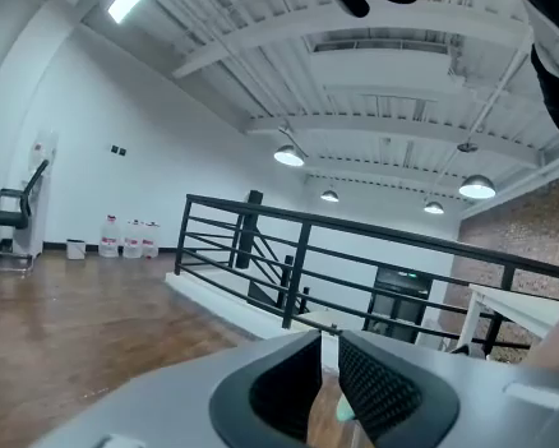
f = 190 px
Operator: Distance between pixel [354, 266] and pixel [400, 276] please
a: 13.97 meters
b: 7.01 meters
c: 1.77 meters
d: 3.52 meters
Robot: c
Operator: Distance between pixel [277, 202] and pixel [365, 124] please
a: 3.71 meters
b: 7.96 meters
Robot: a
Operator: Distance between pixel [286, 129] and pixel [180, 285] please
a: 4.84 meters
b: 1.62 meters
c: 2.80 meters
d: 8.38 meters
Robot: c
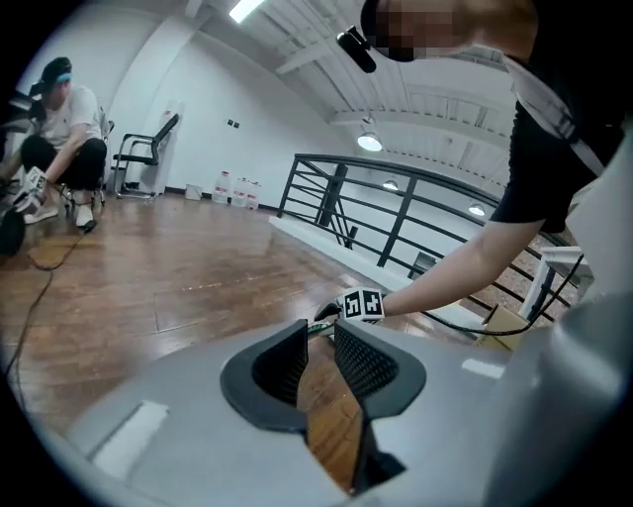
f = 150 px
Operator: Distance between pixel [262, 211] and pixel [444, 201] please
a: 9.81 meters
b: 6.15 meters
Robot: b
Operator: Distance between pixel [360, 163] and pixel [327, 150] please
a: 1.70 meters
b: 6.41 meters
c: 0.88 meters
d: 3.31 meters
Robot: d
Operator: Distance between pixel [334, 271] and pixel [342, 276] please
a: 0.04 meters
b: 0.07 meters
c: 0.02 meters
Robot: b
